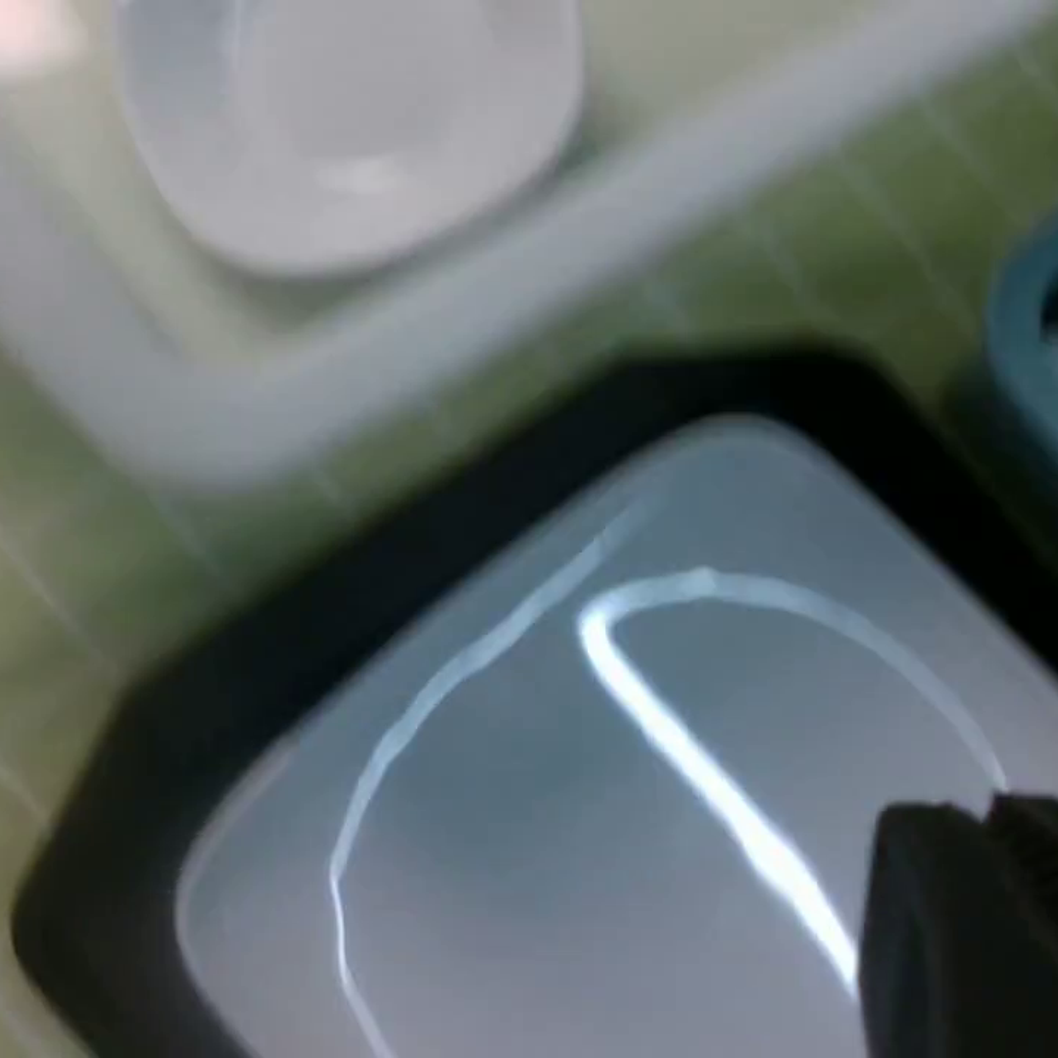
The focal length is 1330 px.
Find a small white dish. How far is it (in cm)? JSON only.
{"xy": [343, 119], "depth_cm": 39.1}
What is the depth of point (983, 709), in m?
0.397
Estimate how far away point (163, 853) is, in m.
0.365
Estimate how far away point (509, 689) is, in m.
0.385
